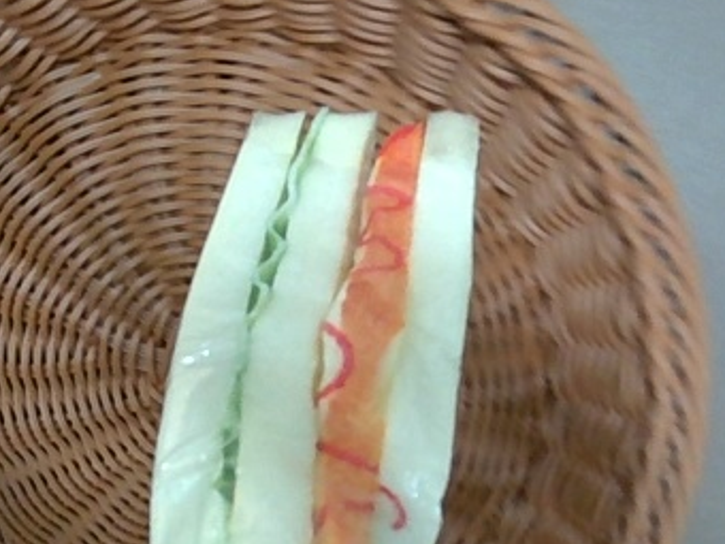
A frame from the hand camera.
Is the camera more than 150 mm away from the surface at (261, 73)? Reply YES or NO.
YES
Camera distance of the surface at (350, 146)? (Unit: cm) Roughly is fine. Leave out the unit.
16
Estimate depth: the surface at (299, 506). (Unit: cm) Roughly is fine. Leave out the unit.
12
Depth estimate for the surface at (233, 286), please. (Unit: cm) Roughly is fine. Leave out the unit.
14
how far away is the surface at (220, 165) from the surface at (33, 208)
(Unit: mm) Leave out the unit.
65
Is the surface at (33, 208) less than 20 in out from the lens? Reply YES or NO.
YES
